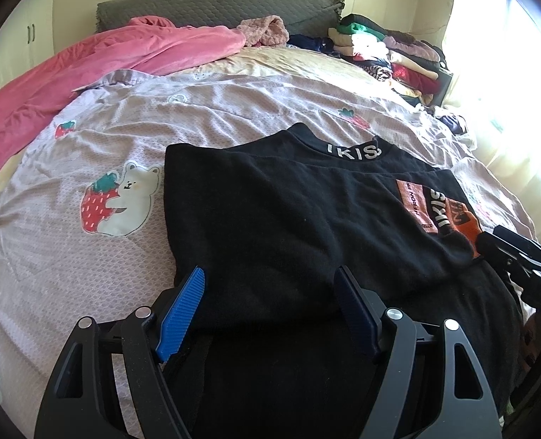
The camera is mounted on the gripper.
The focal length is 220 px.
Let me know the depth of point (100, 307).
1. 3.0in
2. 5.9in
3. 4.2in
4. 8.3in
3. 4.2in
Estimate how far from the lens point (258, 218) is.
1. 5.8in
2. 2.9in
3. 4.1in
1. 5.8in
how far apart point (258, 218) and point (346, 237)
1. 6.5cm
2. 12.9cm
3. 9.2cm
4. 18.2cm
1. 6.5cm
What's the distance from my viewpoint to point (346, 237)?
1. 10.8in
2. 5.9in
2. 5.9in
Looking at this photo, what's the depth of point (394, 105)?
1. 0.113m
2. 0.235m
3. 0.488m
3. 0.488m
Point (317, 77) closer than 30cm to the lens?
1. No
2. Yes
1. No
